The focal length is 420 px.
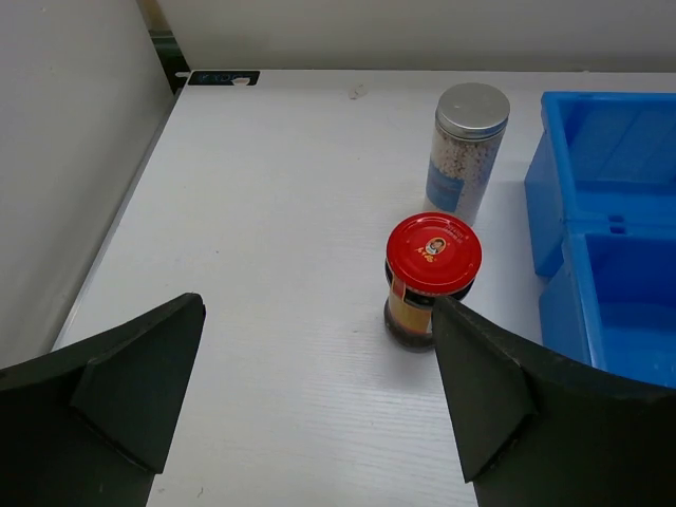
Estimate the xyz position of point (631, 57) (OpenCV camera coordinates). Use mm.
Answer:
(405, -269, 552)

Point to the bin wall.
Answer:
(549, 211)

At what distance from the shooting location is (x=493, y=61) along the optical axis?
0.585m

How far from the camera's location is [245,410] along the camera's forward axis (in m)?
0.380

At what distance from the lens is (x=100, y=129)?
0.538 m

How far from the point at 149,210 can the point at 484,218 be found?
0.400m

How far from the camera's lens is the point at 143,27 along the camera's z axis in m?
0.605

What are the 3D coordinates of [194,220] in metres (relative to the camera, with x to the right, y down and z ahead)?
(-0.163, -0.045, 0.498)

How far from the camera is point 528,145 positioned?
0.504 metres

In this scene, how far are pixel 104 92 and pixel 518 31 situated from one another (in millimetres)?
552

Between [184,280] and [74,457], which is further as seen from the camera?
[184,280]

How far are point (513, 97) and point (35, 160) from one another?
58.4cm

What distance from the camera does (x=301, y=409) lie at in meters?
0.375

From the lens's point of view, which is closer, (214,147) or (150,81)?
(214,147)

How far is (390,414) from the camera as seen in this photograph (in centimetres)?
36.5

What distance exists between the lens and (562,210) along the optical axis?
0.327 metres

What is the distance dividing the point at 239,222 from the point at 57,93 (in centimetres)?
25.0
